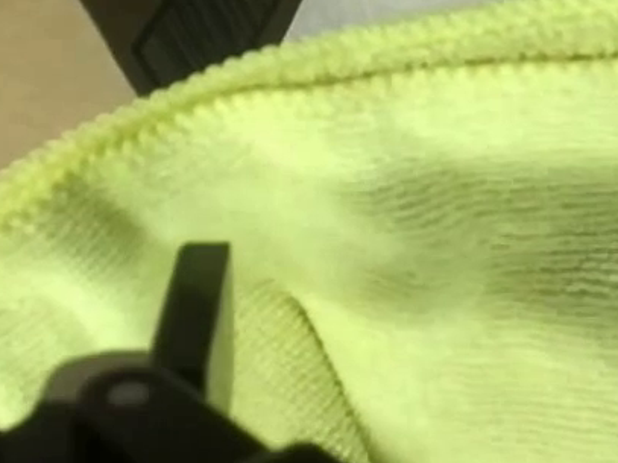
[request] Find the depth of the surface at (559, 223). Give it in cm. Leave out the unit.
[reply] 17.6
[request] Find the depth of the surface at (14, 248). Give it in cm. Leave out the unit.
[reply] 17.7
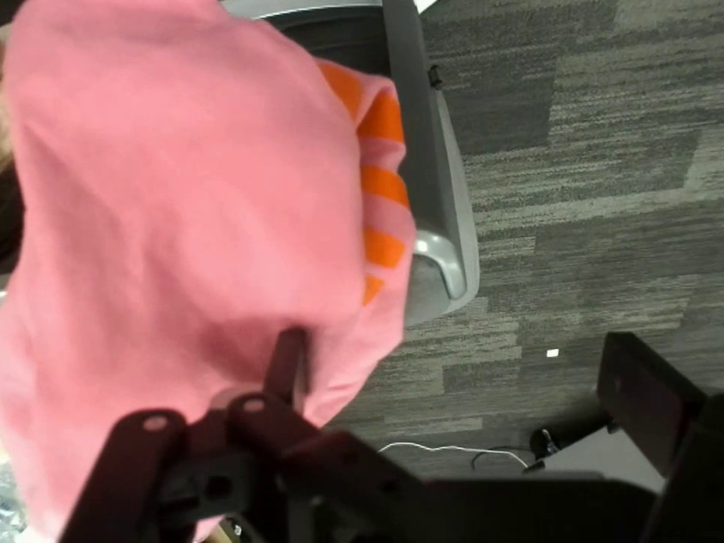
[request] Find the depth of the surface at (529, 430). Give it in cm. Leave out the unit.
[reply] 216.8
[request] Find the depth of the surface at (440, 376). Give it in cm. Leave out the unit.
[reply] 193.0
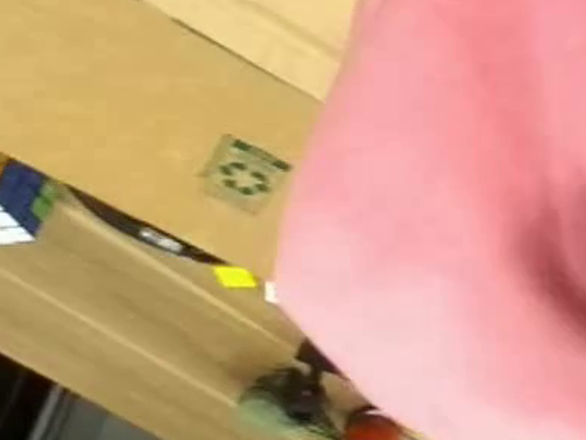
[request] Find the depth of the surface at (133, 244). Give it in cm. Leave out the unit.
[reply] 111.2
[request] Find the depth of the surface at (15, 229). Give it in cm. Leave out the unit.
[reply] 104.8
